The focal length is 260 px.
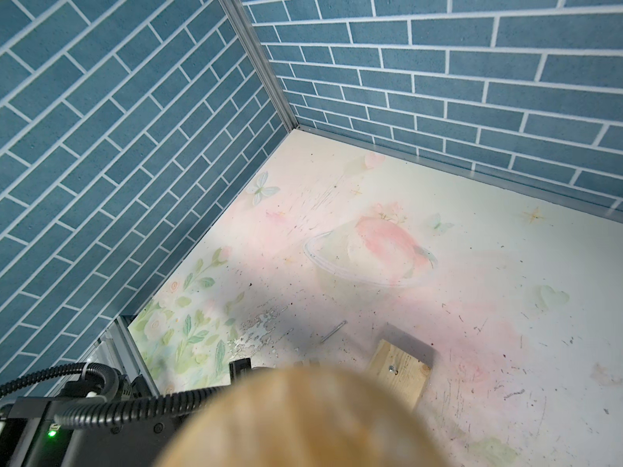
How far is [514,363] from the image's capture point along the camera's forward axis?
36.4cm

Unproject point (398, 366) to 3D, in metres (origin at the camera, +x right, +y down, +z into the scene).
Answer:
(0.128, 0.182, 0.379)

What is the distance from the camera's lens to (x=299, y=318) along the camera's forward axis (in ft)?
1.702

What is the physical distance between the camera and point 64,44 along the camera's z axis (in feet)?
1.595

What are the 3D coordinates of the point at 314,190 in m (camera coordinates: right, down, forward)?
(0.010, -0.101, 0.676)

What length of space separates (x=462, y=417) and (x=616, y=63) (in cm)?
45.1

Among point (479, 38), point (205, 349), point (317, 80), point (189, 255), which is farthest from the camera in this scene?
point (189, 255)

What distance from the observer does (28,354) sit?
2.009 ft

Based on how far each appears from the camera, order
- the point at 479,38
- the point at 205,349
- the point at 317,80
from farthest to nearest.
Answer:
the point at 317,80 > the point at 205,349 > the point at 479,38

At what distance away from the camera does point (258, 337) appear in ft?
1.747

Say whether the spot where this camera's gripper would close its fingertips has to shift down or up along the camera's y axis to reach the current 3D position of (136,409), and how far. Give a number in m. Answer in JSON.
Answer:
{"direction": "down", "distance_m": 0.056}

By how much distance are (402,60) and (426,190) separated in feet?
0.763

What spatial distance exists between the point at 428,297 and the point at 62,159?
0.749 m

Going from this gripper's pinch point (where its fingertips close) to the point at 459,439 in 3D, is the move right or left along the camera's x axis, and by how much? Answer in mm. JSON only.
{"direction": "right", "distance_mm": 199}

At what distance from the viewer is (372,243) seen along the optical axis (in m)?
0.541

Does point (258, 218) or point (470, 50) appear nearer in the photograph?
point (470, 50)

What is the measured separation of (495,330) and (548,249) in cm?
15.5

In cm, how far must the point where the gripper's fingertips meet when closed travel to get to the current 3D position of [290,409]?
1.9

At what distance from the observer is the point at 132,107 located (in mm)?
586

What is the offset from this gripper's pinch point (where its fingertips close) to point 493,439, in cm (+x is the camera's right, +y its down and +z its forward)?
(23.8, 19.9, 24.0)

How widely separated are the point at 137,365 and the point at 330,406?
703 mm

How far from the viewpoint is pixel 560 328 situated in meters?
0.365

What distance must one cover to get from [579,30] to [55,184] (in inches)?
34.37

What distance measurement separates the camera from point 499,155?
1.608 feet

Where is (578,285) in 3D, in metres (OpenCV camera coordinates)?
(0.395, 0.072, 0.381)

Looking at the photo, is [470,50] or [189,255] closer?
[470,50]

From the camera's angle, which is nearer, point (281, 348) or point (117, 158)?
point (281, 348)
